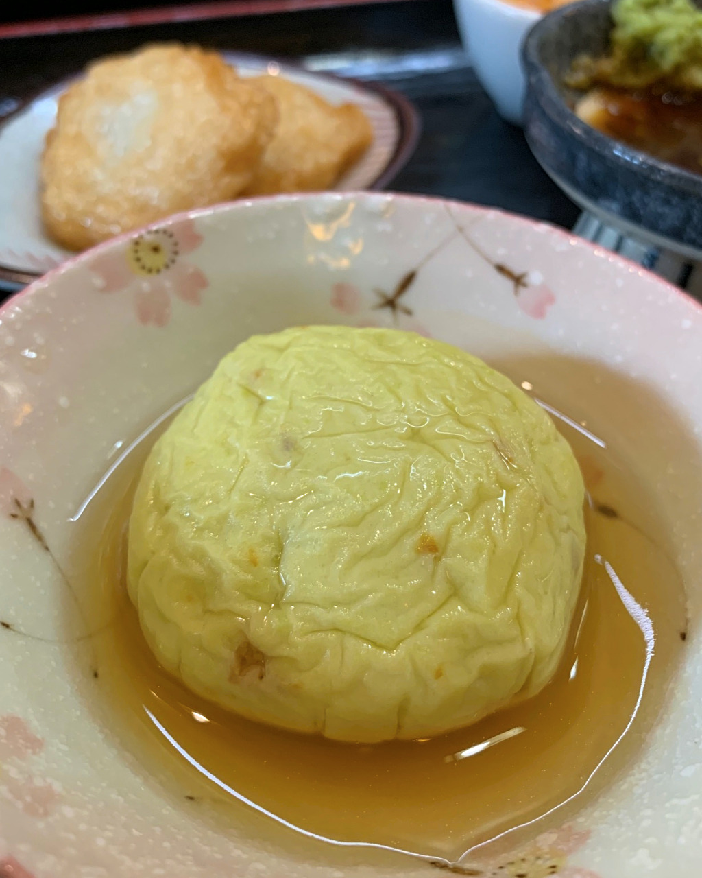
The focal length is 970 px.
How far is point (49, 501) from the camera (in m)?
0.163
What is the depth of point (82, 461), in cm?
17.3
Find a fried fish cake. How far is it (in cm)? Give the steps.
Position in the image: (150, 143)
Opposite edges: (41, 198), (259, 86)
Size in pixels = √((259 − 41)² + (198 − 86)²) = 245 px
True size ≈ 6.0 cm
Depth = focal length × true size ÷ size in pixels = 970 × 6.0 ÷ 245 = 23.8 cm
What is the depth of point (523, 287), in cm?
18.8
